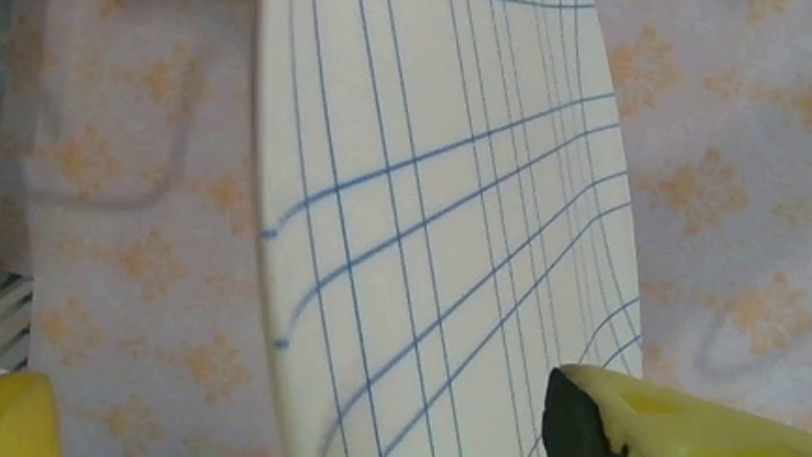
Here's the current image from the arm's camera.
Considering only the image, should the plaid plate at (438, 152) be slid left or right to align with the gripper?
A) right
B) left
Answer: B) left
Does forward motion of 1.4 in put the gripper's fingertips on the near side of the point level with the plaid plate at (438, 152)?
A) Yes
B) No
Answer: A) Yes
